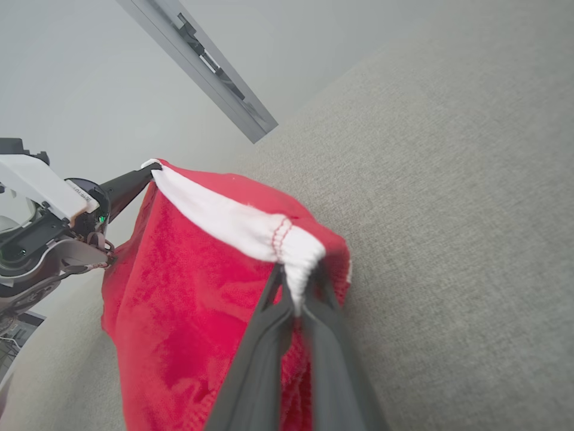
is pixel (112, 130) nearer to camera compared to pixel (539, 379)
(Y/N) N
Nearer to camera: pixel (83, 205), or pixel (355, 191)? pixel (355, 191)
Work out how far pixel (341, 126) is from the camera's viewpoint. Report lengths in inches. approx. 9.2 inches
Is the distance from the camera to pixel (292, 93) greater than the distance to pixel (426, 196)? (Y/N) Y
